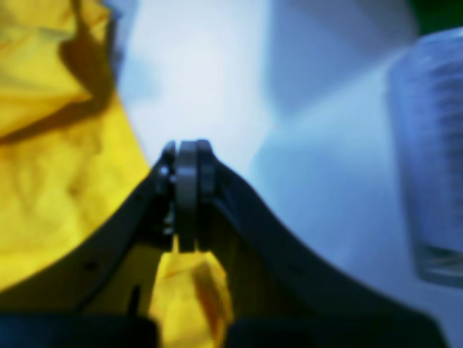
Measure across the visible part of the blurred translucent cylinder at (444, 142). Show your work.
Physical span ≈ 16.6 cm
Opposite edges: (444, 30), (444, 284)
Apparent span = 284 - 30 = 254 px
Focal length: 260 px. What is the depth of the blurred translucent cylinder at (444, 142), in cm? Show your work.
Distance from the camera = focal length × physical span / apparent span = 260 × 16.6 / 254 = 17.0 cm
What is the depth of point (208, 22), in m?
0.196
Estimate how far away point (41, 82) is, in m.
0.169
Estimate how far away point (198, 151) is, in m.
0.097
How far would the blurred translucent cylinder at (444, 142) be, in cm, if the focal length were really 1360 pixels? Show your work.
Distance from the camera = focal length × physical span / apparent span = 1360 × 16.6 / 254 = 88.9 cm
